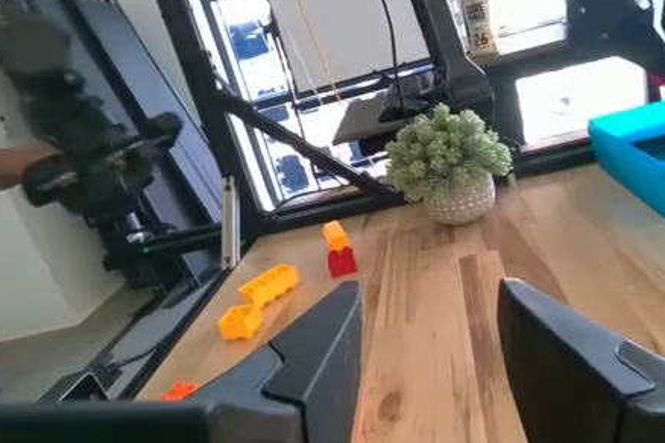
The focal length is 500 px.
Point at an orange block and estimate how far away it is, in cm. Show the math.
Location: (260, 292)
Edges: (245, 301), (296, 269)
Apparent span = √((296 - 245)² + (301 - 269)²) = 60 px
Real span ≈ 7.0 cm
Depth = focal length × real span / apparent span = 500 × 7.0 / 60 = 58.3 cm
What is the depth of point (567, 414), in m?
0.075
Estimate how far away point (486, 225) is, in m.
0.616
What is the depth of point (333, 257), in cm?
60.2
